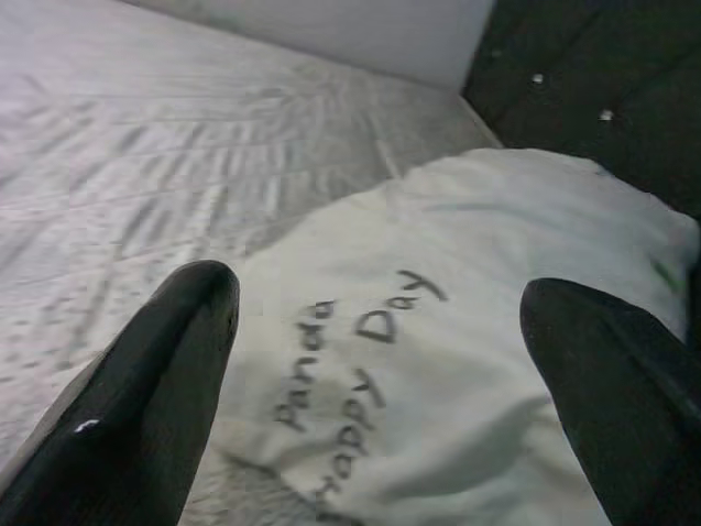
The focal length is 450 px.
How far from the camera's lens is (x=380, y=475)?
23.6 centimetres

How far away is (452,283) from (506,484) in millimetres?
107

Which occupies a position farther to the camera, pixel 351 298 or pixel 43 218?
pixel 43 218

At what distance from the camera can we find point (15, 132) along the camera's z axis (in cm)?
55.4

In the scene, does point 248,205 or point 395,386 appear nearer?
point 395,386

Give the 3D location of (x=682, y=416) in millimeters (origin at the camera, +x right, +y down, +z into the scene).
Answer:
(44, 20, 58)

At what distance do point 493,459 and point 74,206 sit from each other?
1.533 ft

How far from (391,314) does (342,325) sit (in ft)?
0.095

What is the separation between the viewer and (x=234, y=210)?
549 mm

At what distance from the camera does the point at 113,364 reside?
6.3cm

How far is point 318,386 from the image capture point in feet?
0.836

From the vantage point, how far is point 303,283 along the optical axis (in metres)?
0.287

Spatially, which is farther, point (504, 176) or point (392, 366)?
point (504, 176)

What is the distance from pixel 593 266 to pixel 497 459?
6.93 inches

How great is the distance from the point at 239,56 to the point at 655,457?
118.9 centimetres

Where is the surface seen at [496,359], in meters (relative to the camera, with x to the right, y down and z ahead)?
(0.069, 0.045, 0.210)

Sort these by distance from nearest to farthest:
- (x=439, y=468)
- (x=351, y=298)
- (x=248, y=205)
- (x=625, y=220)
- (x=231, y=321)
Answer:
(x=231, y=321) < (x=439, y=468) < (x=351, y=298) < (x=625, y=220) < (x=248, y=205)

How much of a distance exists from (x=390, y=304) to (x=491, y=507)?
113 mm

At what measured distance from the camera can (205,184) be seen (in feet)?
1.895

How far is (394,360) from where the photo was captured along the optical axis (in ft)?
0.774

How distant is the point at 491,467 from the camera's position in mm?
209

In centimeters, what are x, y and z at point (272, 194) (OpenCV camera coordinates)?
(-10.5, -9.3, 60.6)

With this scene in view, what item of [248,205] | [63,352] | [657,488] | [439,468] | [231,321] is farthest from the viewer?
[248,205]
